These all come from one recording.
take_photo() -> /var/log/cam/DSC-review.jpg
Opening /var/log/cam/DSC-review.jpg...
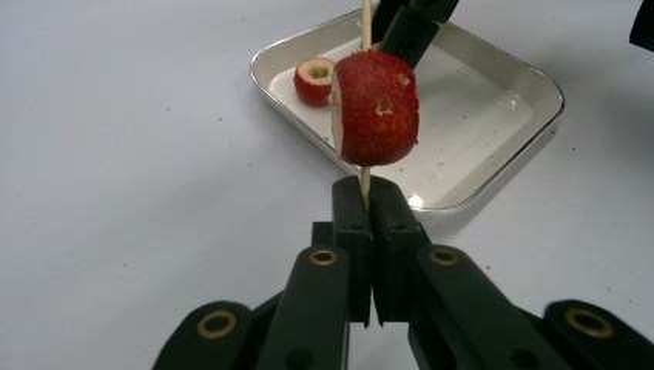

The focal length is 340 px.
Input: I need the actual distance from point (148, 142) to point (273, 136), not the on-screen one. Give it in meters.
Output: 0.067 m
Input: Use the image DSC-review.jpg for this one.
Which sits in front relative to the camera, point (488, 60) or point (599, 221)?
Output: point (599, 221)
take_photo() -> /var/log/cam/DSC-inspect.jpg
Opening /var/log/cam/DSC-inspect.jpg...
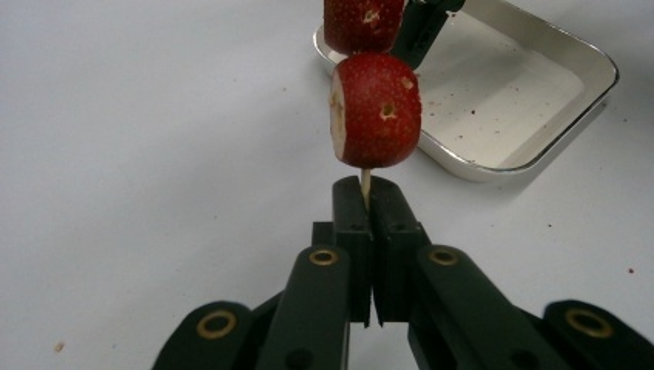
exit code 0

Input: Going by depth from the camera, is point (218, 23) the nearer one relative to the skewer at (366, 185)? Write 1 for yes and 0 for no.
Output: 0
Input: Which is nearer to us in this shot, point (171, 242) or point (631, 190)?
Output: point (171, 242)
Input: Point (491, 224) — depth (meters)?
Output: 0.159 m
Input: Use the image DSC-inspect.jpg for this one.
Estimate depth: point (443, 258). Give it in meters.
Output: 0.068 m
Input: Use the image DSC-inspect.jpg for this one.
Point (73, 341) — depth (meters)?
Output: 0.122 m
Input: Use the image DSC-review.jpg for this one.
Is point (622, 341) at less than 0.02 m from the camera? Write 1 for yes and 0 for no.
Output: 0
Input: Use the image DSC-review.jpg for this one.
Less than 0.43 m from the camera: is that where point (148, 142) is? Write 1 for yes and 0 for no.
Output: 1
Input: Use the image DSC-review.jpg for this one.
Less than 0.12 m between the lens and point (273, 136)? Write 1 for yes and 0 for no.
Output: 0
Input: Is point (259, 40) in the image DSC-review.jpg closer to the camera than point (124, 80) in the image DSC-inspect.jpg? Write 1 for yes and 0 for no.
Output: 0
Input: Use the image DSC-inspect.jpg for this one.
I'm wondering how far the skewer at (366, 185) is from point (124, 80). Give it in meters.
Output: 0.186 m
